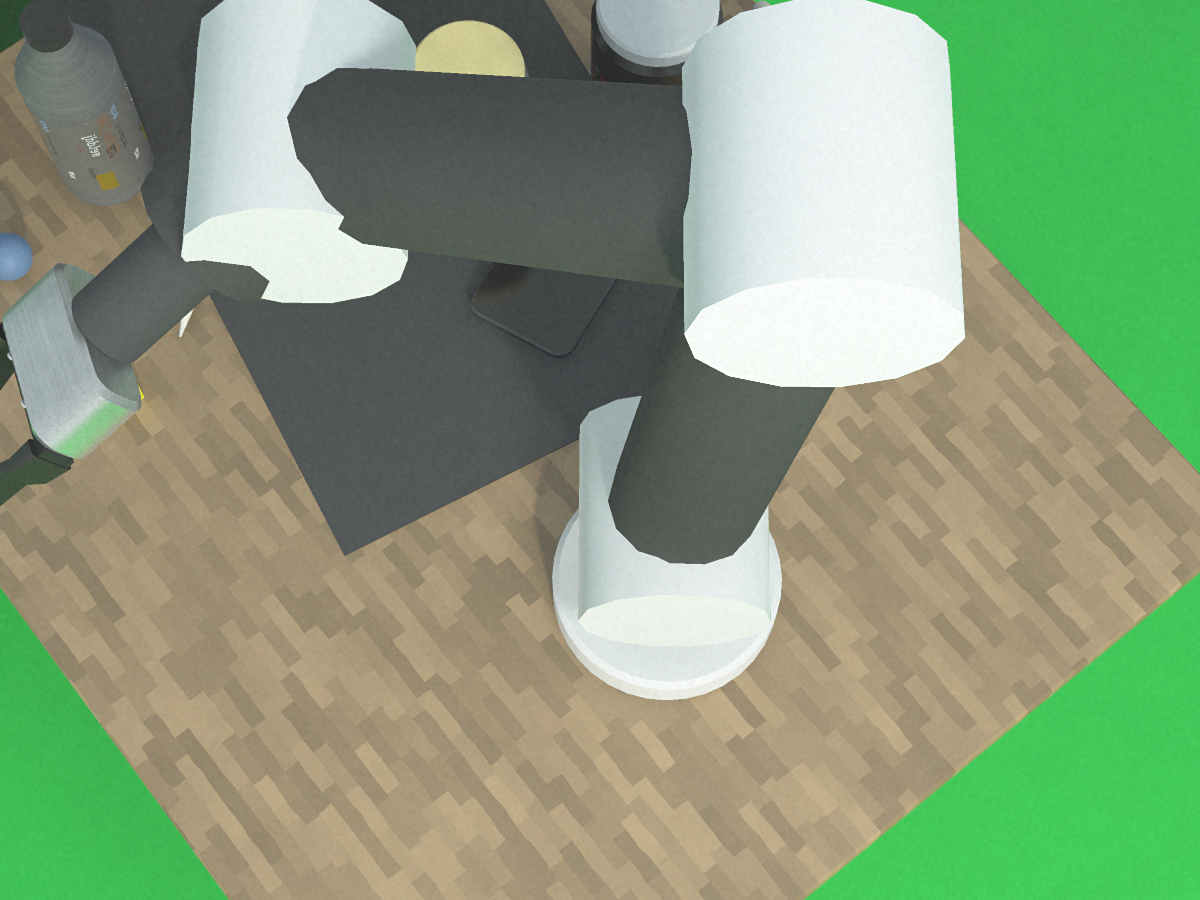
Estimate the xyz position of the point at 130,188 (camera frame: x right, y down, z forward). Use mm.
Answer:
(-317, -176, 1473)

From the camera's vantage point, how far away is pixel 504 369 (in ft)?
4.733

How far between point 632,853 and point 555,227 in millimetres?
539

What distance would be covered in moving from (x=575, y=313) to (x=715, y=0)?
223 mm

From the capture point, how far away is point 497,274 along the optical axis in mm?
1457

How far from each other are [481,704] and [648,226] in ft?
1.812

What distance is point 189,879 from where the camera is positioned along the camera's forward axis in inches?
85.10

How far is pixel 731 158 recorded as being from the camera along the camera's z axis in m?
0.836

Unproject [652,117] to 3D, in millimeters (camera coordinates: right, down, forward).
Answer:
(21, -135, 888)

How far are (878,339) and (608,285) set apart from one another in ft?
2.009

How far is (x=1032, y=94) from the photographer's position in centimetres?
247.2

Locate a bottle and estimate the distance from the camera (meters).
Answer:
(81, 106), 1.360 meters

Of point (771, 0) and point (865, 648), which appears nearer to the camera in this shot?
point (865, 648)

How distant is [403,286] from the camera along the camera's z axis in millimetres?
1463

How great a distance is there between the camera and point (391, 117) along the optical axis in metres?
0.983

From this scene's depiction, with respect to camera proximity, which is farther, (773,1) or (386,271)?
(773,1)

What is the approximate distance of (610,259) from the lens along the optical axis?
0.914 m
